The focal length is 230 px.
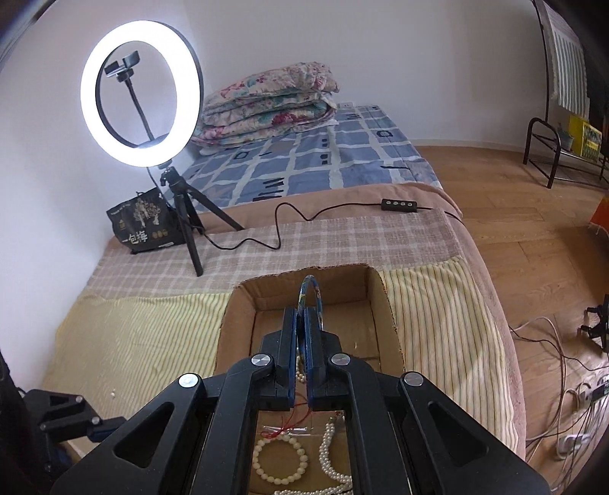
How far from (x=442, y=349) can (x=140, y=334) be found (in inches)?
18.19

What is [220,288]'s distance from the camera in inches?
14.41

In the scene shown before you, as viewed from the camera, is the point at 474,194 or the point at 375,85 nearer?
the point at 474,194

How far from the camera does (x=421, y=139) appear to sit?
50.65 inches

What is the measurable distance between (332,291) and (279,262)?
12.9cm

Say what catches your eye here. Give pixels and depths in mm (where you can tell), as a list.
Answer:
- cream bead bracelet (280, 459)
- bed (126, 335): 334 mm

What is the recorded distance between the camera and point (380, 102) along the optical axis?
117.4 centimetres

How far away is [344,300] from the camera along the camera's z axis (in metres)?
0.28

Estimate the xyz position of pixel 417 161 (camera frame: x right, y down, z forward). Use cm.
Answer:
(32.6, -25.5, 55.6)

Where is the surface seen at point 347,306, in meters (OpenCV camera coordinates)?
(0.059, 0.066, 0.282)

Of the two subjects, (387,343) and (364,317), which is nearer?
(387,343)

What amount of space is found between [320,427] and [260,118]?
1094 millimetres

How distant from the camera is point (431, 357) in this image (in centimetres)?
21.1

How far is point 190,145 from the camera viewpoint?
104.1cm

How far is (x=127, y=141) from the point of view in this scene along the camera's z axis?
0.30 m

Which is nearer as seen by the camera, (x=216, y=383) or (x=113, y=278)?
(x=216, y=383)

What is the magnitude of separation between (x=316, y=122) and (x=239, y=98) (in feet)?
1.18

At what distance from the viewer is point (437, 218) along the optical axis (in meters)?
0.35
